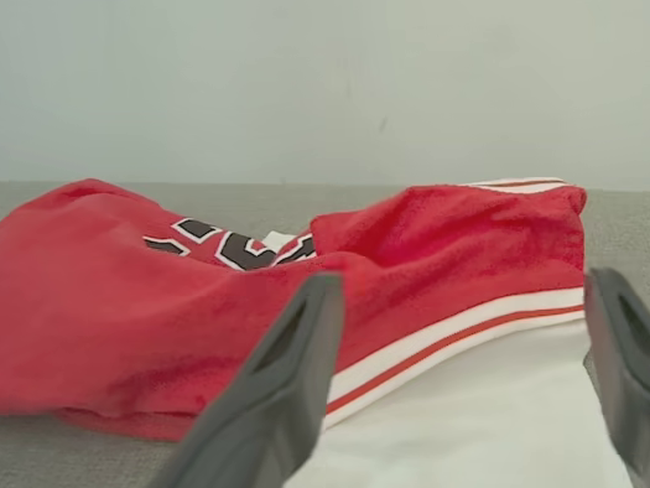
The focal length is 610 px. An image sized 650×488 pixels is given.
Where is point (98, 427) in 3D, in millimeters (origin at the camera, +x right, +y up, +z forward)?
(-89, -74, 268)

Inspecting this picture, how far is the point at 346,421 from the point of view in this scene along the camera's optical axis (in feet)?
0.788

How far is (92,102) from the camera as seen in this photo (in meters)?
0.733

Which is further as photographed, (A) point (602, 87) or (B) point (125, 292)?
(A) point (602, 87)

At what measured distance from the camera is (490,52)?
0.576 m

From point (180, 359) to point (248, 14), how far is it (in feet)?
1.589

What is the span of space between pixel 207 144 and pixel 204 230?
373mm

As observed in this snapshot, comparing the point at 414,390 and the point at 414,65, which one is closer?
the point at 414,390

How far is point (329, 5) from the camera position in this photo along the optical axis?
1.992 ft

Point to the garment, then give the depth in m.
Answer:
[65,326], 0.253 m

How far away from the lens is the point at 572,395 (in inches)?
9.09

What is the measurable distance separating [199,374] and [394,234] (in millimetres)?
93

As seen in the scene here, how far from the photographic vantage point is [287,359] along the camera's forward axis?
0.090 m

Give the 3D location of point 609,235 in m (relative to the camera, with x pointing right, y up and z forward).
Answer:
(0.177, 0.007, 0.351)

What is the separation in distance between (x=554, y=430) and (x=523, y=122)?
44.1 cm

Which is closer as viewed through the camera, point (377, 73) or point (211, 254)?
point (211, 254)

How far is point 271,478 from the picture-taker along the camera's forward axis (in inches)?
3.08

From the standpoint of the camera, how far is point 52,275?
0.958 feet
